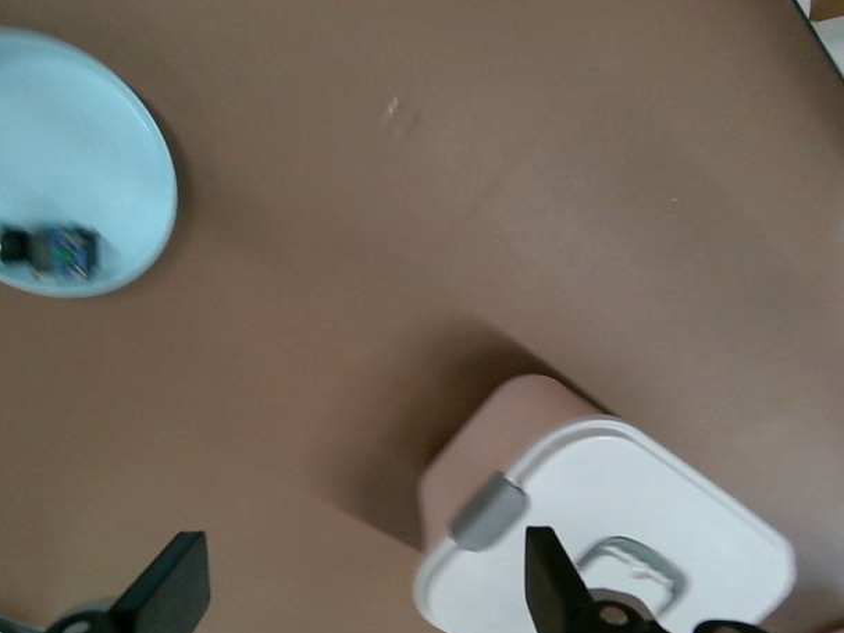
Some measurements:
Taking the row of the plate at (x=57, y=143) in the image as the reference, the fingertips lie below it.
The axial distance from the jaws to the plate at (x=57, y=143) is 25.7 centimeters.
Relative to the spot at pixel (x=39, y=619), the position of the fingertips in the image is higher.
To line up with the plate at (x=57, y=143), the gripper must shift left.
